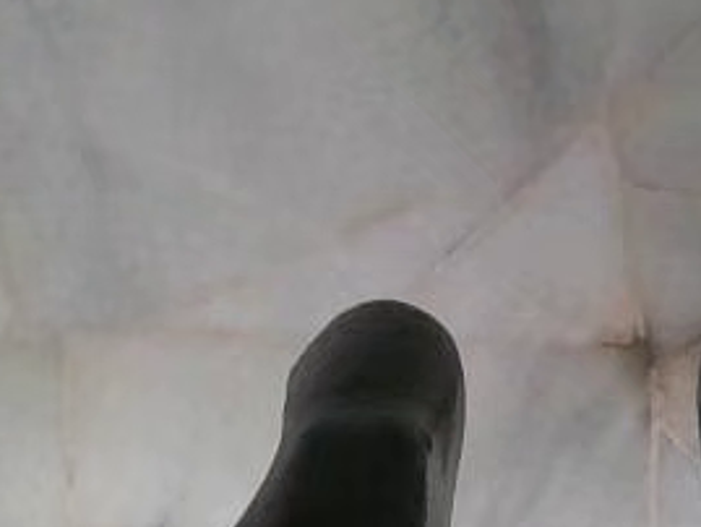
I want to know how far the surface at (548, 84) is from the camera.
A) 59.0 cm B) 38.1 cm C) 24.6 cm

A

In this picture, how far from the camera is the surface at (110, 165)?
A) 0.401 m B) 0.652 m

B

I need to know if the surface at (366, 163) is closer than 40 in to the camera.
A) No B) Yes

B

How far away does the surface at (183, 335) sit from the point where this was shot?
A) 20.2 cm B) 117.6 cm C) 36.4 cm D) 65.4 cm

D

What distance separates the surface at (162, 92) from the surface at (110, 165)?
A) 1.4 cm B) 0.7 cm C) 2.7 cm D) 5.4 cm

D

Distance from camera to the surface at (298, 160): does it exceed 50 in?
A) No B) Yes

A

